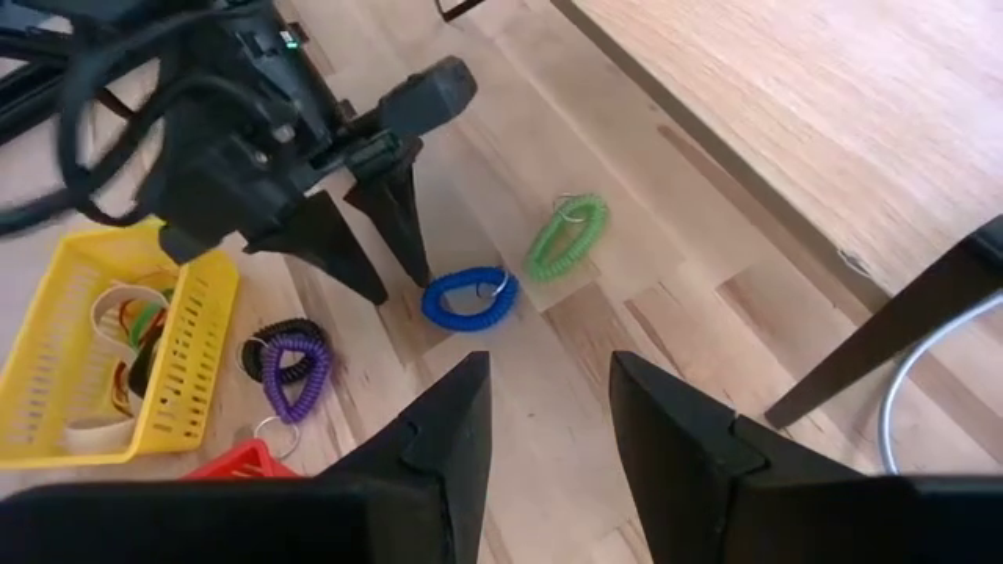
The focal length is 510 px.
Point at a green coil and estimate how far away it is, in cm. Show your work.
Position in the image: (583, 206)
Edges: (534, 280), (599, 197)
Apparent size = √((599 - 534)² + (280 - 197)²) = 105 px
Physical size ≈ 6.7 cm
Depth = focal length × physical size / apparent size = 510 × 6.7 / 105 = 32.5 cm
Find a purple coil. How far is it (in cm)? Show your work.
Position in the image: (287, 343)
Edges: (276, 415), (305, 337)
Apparent size = √((305 - 276)² + (415 - 337)²) = 83 px
Physical size ≈ 4.9 cm
Depth = focal length × physical size / apparent size = 510 × 4.9 / 83 = 30.1 cm
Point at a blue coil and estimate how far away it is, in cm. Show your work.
Position in the image: (486, 274)
Edges: (423, 299), (516, 299)
Apparent size = 516 - 423 = 93 px
Physical size ≈ 5.9 cm
Depth = focal length × physical size / apparent size = 510 × 5.9 / 93 = 32.4 cm
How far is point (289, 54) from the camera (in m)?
0.230
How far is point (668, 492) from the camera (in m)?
0.077
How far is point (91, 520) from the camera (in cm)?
3.5
